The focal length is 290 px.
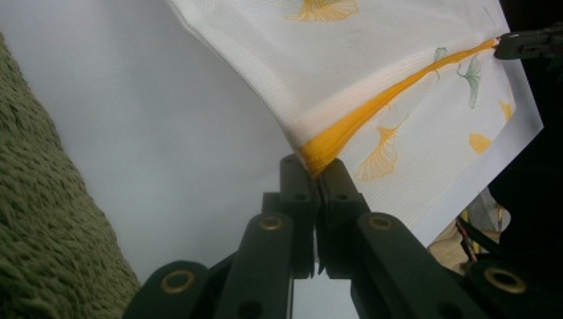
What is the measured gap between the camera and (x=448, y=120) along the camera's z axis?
0.292 metres

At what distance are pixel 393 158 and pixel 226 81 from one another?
0.155m

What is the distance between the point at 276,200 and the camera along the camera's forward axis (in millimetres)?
87

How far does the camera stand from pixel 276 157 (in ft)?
0.665

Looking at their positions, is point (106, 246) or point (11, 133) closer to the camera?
point (11, 133)

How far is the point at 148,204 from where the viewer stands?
16.1 centimetres

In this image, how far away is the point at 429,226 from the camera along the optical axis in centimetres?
27.5

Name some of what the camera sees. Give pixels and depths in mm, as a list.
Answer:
- bunched orange tape [324,150]: 110 mm

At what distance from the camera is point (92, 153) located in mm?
150

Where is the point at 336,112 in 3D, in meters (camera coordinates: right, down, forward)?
(0.026, -0.023, 0.137)

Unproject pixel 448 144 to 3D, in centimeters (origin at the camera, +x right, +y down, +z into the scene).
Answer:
(16.7, -1.6, 28.9)

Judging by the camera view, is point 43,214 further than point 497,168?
No

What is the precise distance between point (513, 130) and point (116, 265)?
0.449 metres

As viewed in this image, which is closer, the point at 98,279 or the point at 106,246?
the point at 98,279

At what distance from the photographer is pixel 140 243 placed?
0.515 ft

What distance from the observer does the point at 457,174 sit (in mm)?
291

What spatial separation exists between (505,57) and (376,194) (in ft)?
0.818

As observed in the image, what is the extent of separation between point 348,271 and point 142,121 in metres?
0.138
